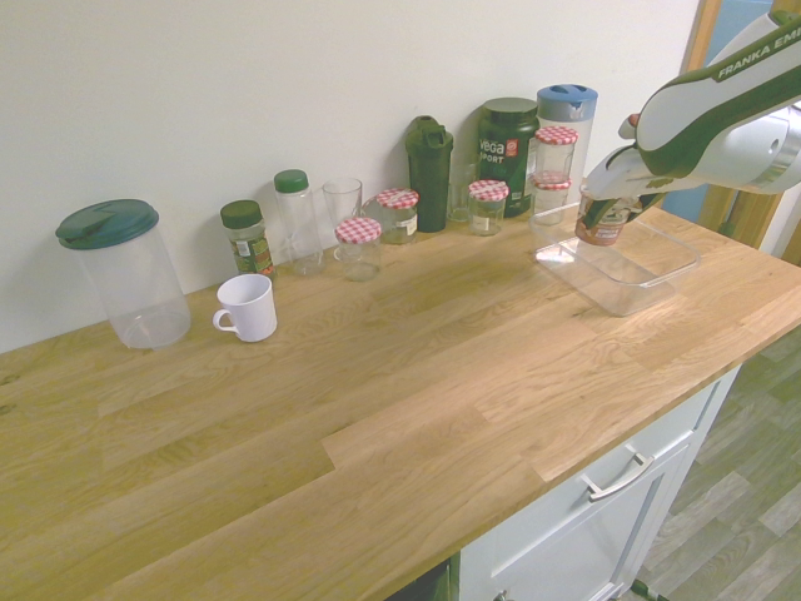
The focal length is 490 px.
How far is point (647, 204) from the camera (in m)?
0.755
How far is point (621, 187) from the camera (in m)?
0.665
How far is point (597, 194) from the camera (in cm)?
67.0
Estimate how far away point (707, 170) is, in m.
0.499
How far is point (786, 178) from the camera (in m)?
0.500
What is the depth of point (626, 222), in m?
0.802
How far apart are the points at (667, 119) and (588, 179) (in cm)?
19.7
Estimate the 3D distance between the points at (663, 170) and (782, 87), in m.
0.128
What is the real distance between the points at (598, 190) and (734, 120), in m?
0.231
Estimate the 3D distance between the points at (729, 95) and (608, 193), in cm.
24.7
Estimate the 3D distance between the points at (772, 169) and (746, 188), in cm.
3.3
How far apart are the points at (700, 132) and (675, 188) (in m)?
0.281
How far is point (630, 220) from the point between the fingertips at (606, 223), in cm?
3.6
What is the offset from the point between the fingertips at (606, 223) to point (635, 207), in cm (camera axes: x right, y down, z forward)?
3.6, -2.2, -2.3
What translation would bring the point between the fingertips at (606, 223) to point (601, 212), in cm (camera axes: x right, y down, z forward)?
-3.3, -0.8, -6.1
